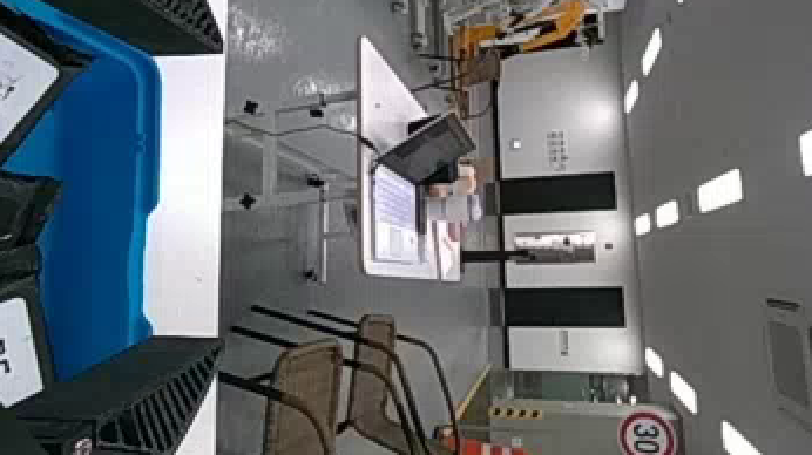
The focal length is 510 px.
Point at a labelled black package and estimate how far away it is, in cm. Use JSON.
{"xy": [19, 195], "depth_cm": 30.8}
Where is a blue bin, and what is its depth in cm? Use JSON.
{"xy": [92, 144], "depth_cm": 37.9}
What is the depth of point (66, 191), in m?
0.377
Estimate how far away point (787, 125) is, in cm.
347.4
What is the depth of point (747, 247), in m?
4.252
